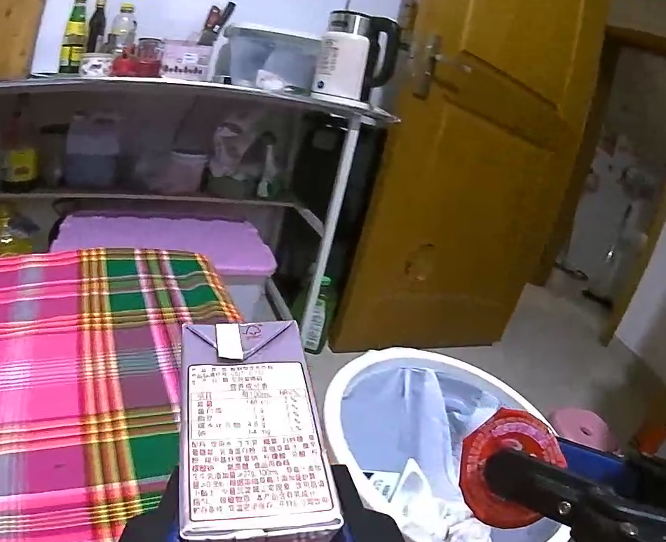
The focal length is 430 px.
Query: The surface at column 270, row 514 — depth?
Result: That's 8.1 centimetres.
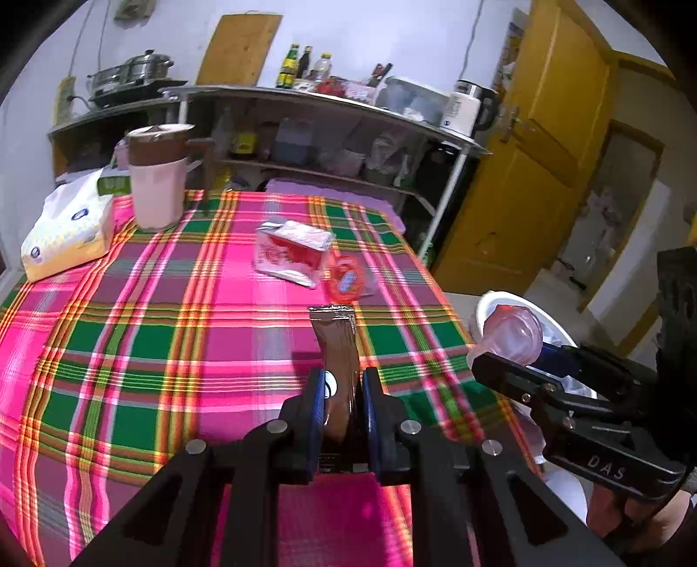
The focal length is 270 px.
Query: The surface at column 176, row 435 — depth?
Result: That's 13.2 centimetres.
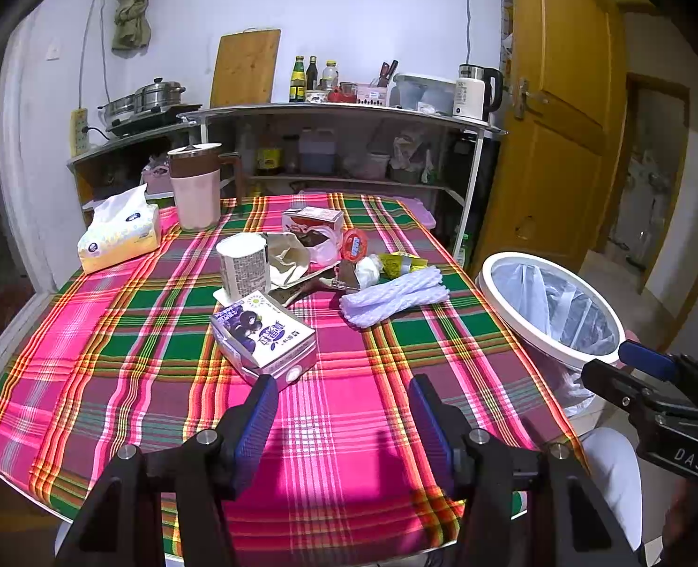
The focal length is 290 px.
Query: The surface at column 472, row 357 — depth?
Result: That's 23.5 centimetres.
